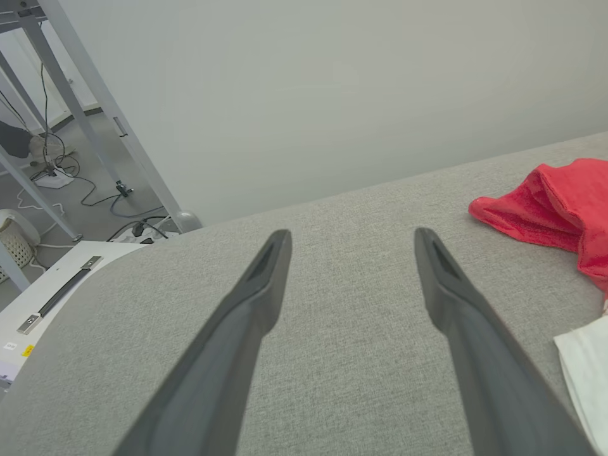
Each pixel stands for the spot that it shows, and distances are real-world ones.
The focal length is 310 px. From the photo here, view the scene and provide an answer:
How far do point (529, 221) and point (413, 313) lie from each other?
0.132m

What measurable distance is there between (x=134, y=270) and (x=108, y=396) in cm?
15.0

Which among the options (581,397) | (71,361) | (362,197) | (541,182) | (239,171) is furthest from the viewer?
(239,171)

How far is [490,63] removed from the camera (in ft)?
1.555

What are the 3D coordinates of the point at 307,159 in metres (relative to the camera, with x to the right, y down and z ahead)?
(0.008, -0.128, 0.574)

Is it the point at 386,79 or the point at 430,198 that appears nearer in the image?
the point at 430,198

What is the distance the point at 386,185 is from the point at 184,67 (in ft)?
1.141

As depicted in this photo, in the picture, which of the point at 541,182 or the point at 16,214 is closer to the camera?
the point at 541,182

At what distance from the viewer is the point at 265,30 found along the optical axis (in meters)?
0.442

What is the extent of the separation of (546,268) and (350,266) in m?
0.158

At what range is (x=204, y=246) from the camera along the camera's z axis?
1.193ft

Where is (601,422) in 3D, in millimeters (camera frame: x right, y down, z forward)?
(160, 107, 145)

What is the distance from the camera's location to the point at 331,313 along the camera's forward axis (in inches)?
9.68

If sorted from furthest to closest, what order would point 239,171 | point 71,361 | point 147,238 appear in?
point 147,238 → point 239,171 → point 71,361

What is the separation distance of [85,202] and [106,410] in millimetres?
1313

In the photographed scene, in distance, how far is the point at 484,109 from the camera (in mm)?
525

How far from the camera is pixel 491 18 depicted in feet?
1.419

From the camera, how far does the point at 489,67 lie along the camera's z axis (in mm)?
479

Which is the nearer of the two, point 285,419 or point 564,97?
point 285,419

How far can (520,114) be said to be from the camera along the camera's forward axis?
53.4 cm

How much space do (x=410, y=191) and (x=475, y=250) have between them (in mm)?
118

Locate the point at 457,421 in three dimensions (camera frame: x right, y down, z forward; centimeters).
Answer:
(8.6, 11.0, 16.6)

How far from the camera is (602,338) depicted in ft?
0.555
